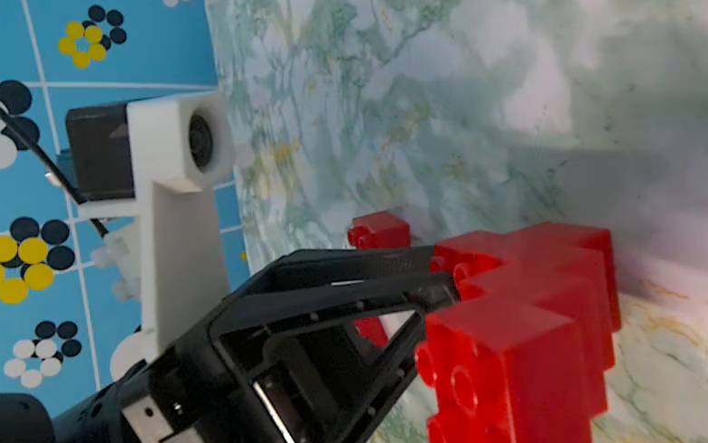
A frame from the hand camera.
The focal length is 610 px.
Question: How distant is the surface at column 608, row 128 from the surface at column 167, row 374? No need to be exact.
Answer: 6 inches

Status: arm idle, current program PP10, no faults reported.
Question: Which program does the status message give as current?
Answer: PP10

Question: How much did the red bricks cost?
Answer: Can't tell from the photo

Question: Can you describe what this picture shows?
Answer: A black robotic gripper is next to some red toy bricks on a green and white marbled surface, with a white-mounted camera-like device and a blue patterned sheet to the left.

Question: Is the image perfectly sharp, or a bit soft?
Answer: A bit soft

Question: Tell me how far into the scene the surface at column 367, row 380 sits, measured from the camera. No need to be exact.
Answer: 8 inches

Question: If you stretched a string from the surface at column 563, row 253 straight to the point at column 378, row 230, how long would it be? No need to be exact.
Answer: 5 inches

